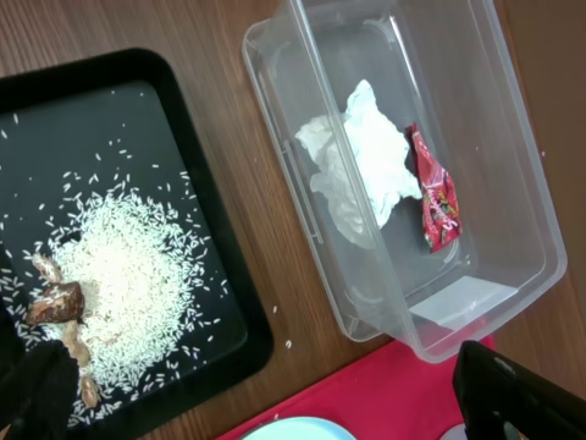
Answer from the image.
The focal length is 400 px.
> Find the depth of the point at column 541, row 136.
Roughly 0.521 meters.
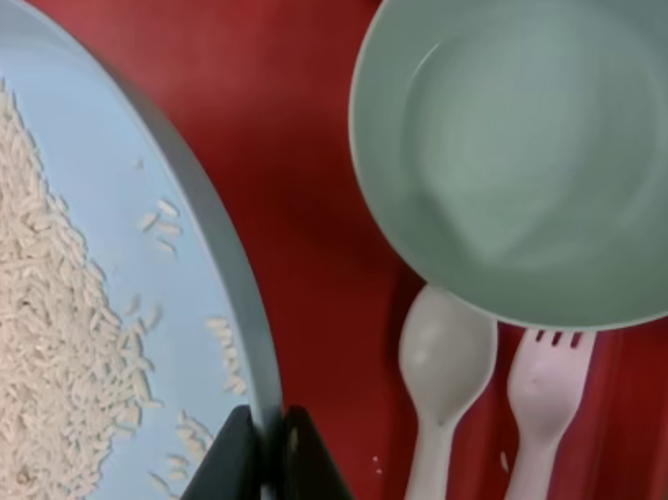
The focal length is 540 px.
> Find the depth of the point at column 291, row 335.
Roughly 0.209 meters.
